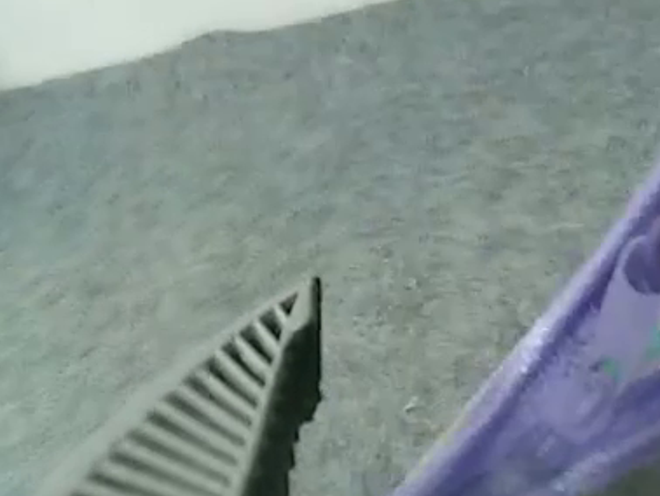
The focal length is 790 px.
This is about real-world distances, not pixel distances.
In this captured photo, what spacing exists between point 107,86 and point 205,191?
0.137m

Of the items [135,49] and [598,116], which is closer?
[598,116]

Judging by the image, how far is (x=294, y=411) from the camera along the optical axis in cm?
11.3

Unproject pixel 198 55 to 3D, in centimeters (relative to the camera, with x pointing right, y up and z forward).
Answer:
(-8.8, 13.0, 52.6)

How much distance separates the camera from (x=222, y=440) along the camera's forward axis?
0.096 m

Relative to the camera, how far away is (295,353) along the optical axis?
0.115 metres

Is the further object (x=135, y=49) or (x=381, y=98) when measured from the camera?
(x=135, y=49)

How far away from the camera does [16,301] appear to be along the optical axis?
42.1 cm

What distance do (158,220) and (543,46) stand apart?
0.251 m

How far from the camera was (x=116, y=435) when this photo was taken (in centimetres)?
9.6

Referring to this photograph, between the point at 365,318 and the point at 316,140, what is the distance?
0.130 meters

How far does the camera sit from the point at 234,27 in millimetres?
528

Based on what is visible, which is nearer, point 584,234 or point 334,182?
point 584,234

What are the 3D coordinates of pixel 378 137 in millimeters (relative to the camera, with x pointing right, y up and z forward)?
(27, 64, 447)

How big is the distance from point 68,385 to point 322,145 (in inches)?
7.19

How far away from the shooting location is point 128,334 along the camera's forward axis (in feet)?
1.286

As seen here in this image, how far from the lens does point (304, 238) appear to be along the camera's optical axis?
409 mm

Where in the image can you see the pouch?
(570,420)
